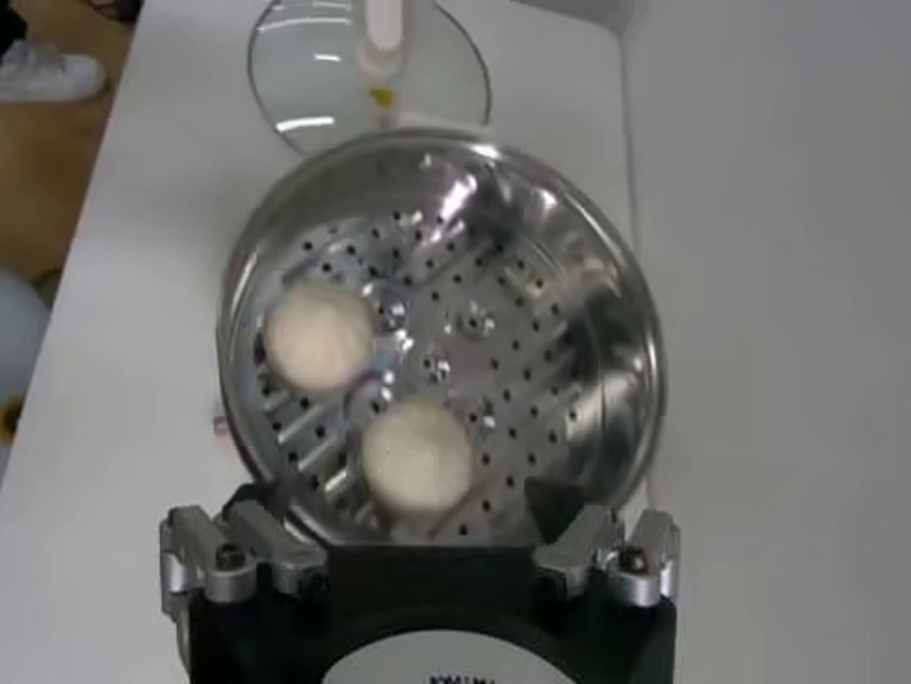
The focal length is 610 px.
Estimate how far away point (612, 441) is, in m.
0.425
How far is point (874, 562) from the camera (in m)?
0.388
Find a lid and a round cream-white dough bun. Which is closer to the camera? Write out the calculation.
Lid: pixel (328, 103), depth ~ 68.7 cm
Round cream-white dough bun: pixel (320, 333), depth ~ 39.7 cm
Depths: 39.7 < 68.7
Closer to the camera: round cream-white dough bun
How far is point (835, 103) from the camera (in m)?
0.479
